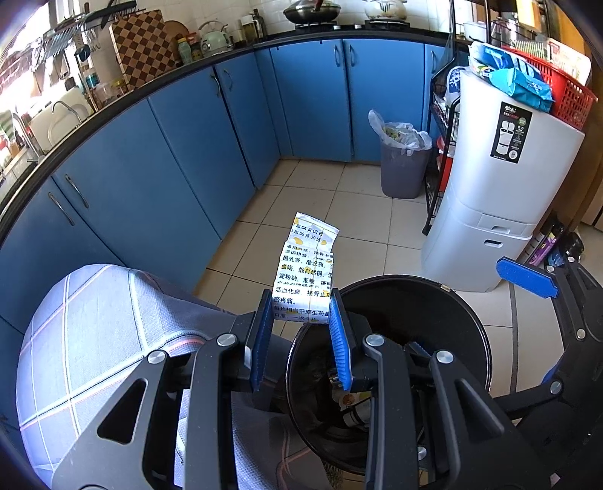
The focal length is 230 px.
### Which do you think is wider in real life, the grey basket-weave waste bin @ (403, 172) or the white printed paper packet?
the grey basket-weave waste bin

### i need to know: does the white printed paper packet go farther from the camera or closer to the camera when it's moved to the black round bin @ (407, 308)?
farther

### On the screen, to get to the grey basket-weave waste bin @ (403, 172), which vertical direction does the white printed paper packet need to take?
up

